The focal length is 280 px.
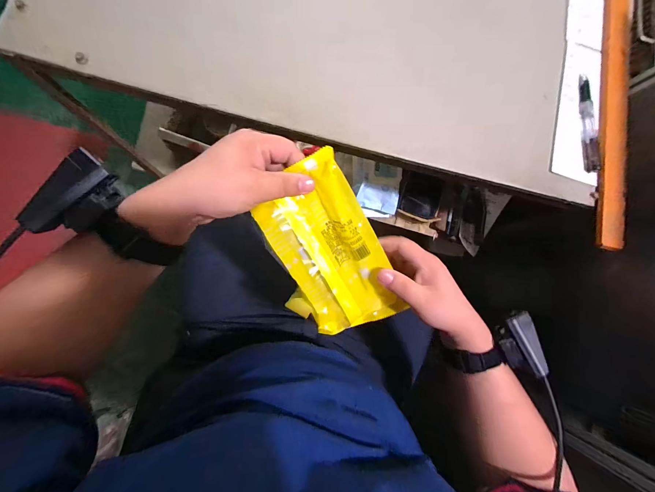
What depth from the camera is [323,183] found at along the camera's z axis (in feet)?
0.90

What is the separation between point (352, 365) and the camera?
374 millimetres

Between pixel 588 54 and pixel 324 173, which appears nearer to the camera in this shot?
pixel 324 173

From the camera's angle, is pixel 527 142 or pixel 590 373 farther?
pixel 590 373

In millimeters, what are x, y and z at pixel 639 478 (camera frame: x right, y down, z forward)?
(406, 303, 361)

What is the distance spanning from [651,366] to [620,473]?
0.516ft

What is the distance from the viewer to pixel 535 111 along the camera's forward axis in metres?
0.39

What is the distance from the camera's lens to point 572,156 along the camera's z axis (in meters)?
0.38

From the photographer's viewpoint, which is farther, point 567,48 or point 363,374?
point 567,48

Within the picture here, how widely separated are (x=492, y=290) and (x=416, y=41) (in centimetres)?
47.4

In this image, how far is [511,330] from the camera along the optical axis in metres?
0.32

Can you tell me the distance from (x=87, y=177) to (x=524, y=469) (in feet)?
1.63

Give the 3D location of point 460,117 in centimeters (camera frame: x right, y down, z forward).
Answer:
(20.0, -19.4, 41.7)

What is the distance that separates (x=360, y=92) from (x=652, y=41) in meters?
0.54

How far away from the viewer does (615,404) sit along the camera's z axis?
39.5 cm

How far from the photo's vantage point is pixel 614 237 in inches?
14.31

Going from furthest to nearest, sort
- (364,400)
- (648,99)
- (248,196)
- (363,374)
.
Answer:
(648,99) > (363,374) > (364,400) > (248,196)

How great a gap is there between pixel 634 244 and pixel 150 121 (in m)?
1.08

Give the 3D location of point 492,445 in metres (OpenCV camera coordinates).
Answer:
(0.186, 0.225, 0.312)

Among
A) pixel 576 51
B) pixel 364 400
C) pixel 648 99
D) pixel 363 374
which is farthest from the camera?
pixel 648 99

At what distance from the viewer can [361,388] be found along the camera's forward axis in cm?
33.1

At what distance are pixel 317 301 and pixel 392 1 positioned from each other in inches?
19.04

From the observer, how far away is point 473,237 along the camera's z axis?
593 mm
